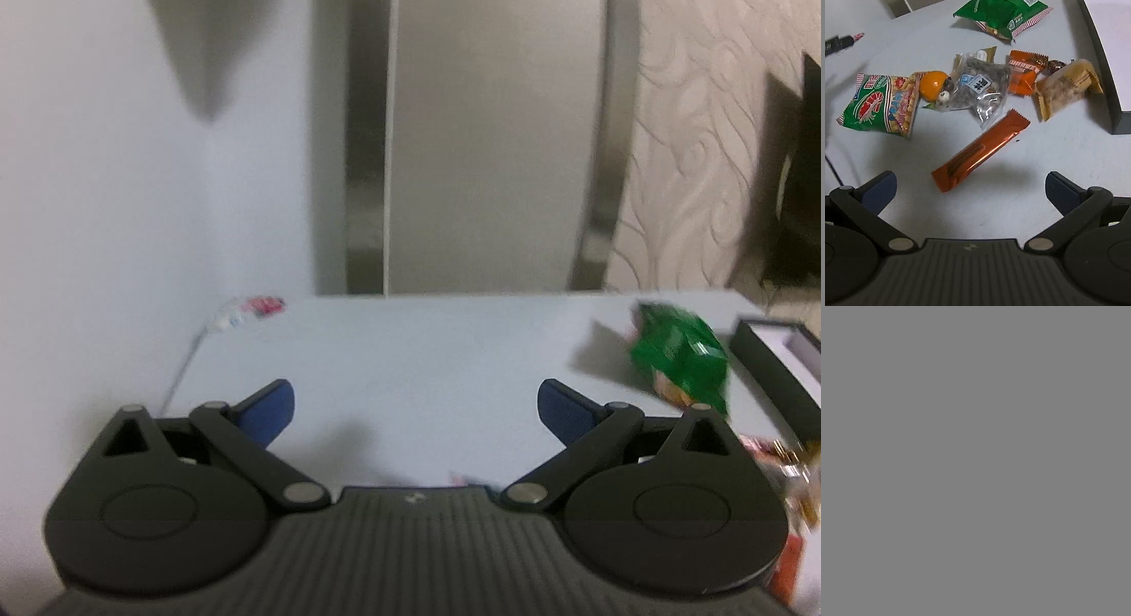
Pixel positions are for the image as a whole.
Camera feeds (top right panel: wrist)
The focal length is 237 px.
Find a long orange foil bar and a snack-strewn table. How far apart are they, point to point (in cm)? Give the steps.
Long orange foil bar: at (981, 150), depth ≈ 25.3 cm
Snack-strewn table: at (1067, 160), depth ≈ 22.8 cm
Gap across the image ≈ 8.9 cm
Depth gap = 25.3 - 22.8 = 2.5 cm
Distance = sqrt(gap across the image^2 + depth gap^2) = sqrt(8.9^2 + 2.5^2) = 9.2 cm
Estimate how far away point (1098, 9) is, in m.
0.340
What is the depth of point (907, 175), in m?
0.278
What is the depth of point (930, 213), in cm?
24.1
